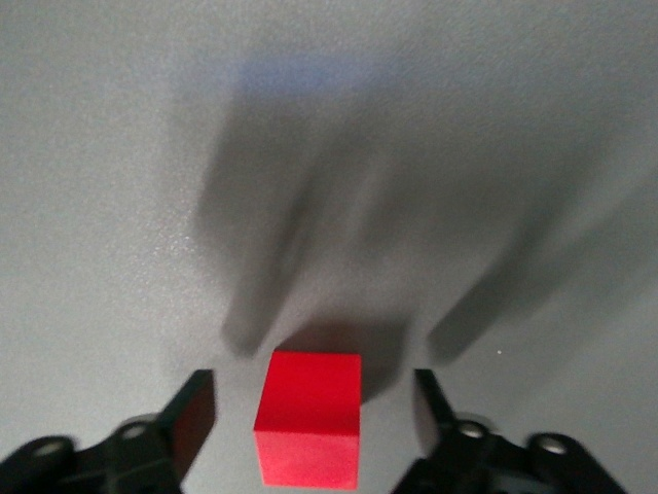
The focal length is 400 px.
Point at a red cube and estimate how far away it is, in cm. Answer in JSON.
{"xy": [309, 411], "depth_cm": 13.5}
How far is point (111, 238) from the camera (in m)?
0.136
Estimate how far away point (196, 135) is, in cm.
11.8
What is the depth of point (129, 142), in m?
0.120
